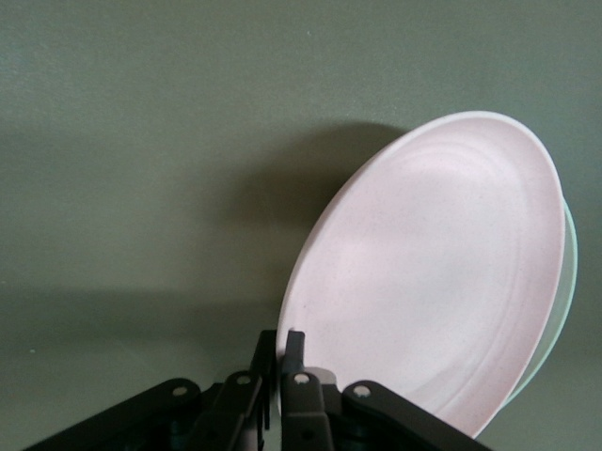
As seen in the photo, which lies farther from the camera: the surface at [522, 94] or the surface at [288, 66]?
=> The surface at [522, 94]
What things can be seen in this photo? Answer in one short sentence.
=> A pale pink plate, a pale green plate partly hidden behind it, and a black gripper are in view above a plain grey-green surface.
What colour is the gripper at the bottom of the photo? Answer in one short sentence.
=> The gripper is black.
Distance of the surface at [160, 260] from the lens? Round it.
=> 20 cm
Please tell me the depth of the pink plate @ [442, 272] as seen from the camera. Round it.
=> 21 cm
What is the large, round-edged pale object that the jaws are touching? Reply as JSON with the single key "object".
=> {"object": "plate"}
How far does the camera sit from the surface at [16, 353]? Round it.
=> 19 cm
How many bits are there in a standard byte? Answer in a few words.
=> Eight bits
